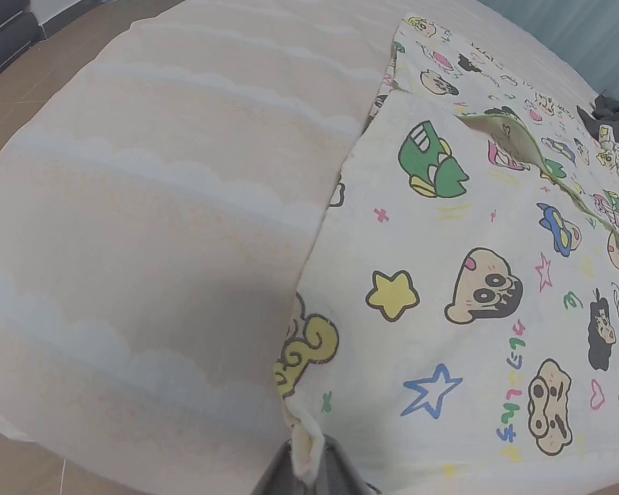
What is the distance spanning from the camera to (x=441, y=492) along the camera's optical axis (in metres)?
0.08

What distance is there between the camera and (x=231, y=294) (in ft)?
0.32

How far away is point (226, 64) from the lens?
17.1 cm

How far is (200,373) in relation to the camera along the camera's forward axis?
0.273 feet

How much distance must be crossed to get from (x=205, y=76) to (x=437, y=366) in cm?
20.3

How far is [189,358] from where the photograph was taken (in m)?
0.08

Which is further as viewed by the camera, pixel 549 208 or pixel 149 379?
pixel 549 208

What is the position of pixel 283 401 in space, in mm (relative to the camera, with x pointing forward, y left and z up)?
(86, 9, -53)

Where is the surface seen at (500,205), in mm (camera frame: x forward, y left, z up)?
(152, -116, 29)

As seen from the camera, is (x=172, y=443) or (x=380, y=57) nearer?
(x=172, y=443)

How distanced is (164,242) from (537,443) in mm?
195

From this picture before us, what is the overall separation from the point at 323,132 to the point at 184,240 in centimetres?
9.4

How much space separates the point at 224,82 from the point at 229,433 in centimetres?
18.6

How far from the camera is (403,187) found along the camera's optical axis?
0.14 meters

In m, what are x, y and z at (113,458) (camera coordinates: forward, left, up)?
(0.069, 0.072, -0.073)

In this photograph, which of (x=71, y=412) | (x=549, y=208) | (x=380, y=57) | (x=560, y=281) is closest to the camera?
(x=71, y=412)

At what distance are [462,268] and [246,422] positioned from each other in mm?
113

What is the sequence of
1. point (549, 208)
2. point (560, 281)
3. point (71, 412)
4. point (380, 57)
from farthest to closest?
point (380, 57)
point (549, 208)
point (560, 281)
point (71, 412)

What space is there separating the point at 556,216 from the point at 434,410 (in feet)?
0.55

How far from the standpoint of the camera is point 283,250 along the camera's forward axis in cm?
10.9

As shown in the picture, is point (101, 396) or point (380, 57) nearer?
point (101, 396)

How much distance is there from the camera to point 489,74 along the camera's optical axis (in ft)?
0.90

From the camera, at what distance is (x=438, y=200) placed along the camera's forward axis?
0.14 m
